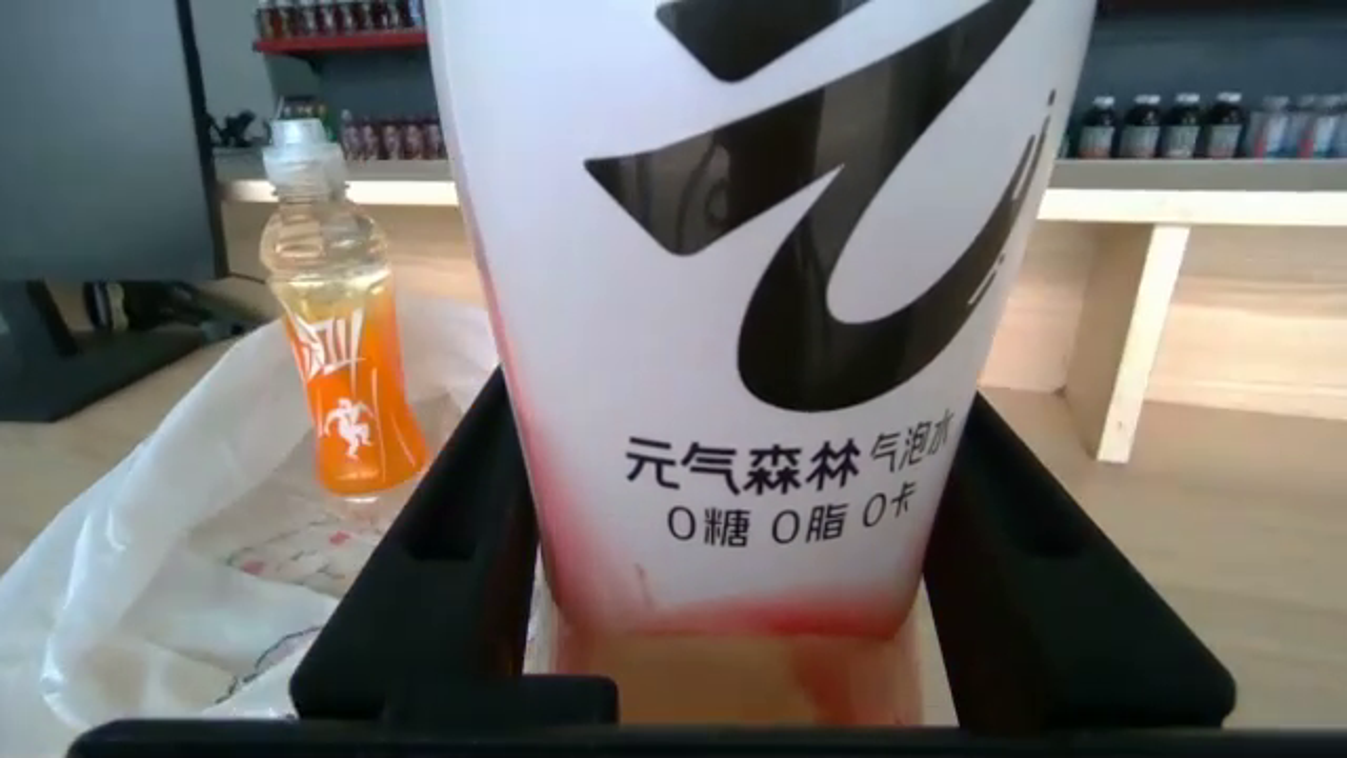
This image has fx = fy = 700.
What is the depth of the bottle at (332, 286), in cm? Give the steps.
Actual size ~ 21.8 cm
Edges: (289, 120), (385, 487)
Size in pixels = sqrt((385 - 289)**2 + (487 - 120)**2) = 379 px
Depth = focal length * actual size / size in pixels = 700 * 21.8 / 379 = 40.3 cm
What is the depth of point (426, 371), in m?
0.494
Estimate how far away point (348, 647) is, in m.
0.069
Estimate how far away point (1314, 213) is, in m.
0.367
